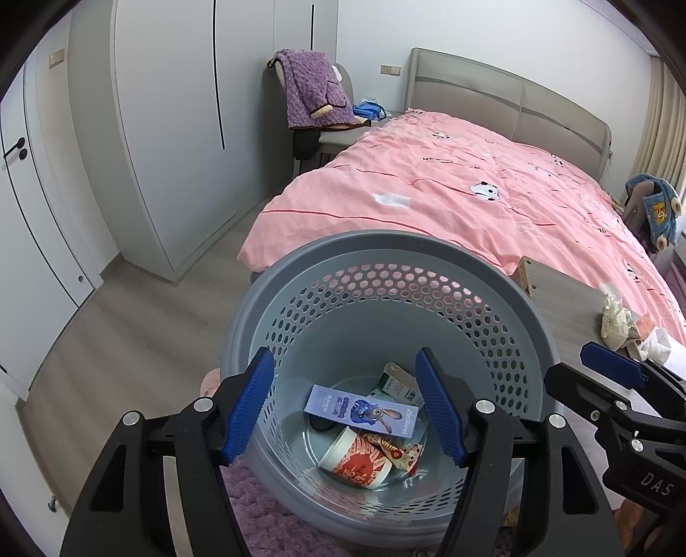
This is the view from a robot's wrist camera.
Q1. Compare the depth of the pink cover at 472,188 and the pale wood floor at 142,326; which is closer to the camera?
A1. pink cover

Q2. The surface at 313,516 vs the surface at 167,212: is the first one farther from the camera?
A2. no

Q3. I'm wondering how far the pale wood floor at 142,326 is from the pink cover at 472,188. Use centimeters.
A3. 131.0

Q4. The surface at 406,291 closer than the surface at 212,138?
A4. yes

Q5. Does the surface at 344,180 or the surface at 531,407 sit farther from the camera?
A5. surface at 344,180

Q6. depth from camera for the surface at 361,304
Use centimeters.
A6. 30.4

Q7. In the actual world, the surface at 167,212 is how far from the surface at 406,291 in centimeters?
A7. 106.3

